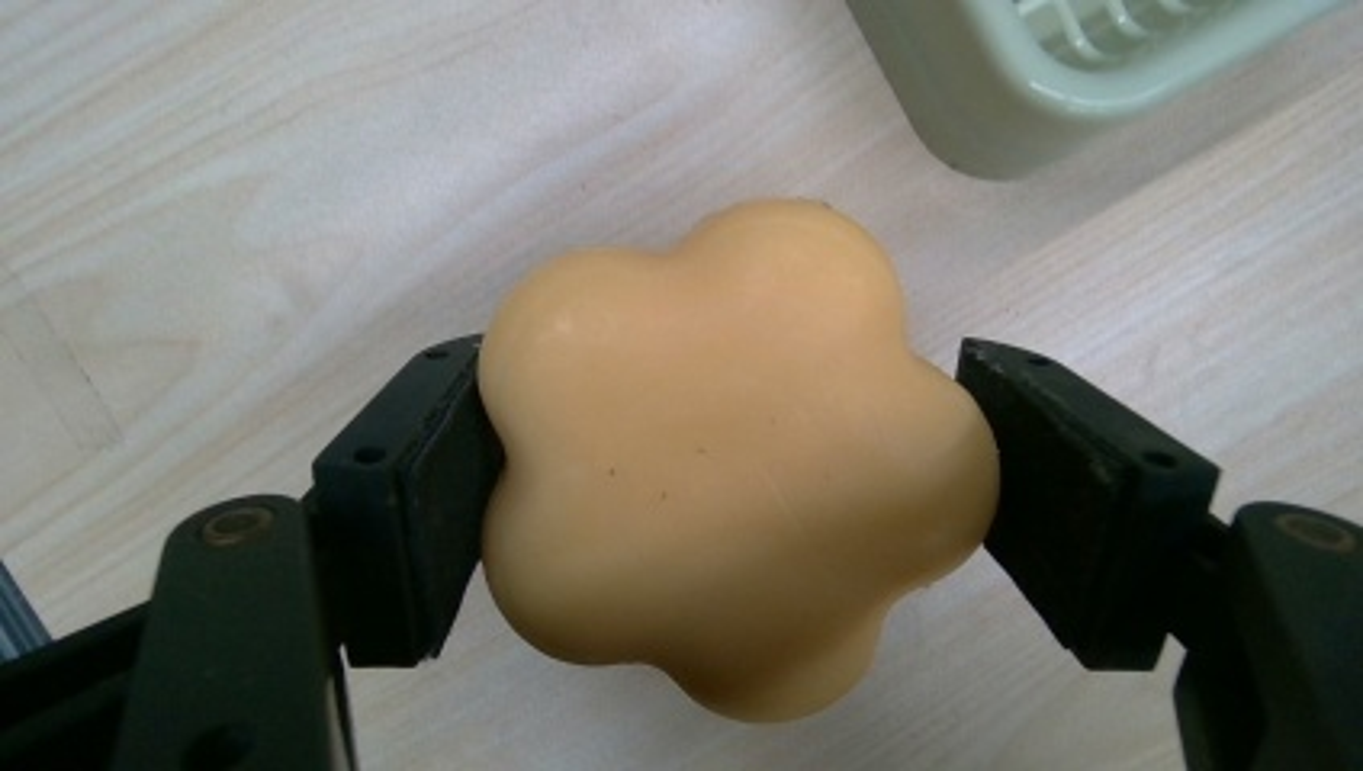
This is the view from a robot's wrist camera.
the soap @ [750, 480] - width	0.062 meters
